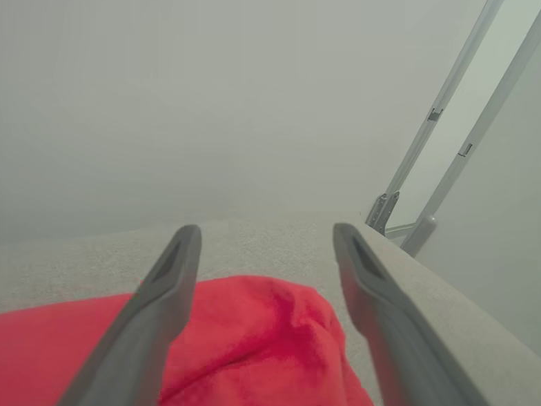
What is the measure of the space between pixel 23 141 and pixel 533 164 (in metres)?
0.939

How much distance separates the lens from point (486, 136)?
30.91 inches

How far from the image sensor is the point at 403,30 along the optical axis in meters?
0.704

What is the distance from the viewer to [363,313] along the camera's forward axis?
8.1 centimetres

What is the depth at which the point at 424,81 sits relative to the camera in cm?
82.5

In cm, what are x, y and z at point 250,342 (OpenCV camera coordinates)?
(-1.0, 6.7, 16.0)

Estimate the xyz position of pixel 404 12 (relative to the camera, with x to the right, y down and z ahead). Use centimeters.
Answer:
(26.9, -38.6, 68.0)

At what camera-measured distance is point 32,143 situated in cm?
47.3

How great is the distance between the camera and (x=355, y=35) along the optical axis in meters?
0.653

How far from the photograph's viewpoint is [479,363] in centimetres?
31.6

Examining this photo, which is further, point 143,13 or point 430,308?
point 143,13

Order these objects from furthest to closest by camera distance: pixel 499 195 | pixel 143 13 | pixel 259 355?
pixel 499 195 → pixel 143 13 → pixel 259 355

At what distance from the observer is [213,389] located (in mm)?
143

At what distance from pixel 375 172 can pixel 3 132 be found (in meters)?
0.800

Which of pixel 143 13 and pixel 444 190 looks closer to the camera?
pixel 143 13

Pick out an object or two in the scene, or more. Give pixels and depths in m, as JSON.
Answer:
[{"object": "garment", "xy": [259, 354], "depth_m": 0.163}]

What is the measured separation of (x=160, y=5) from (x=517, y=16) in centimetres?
76.5

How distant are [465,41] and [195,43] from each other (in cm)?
67.6
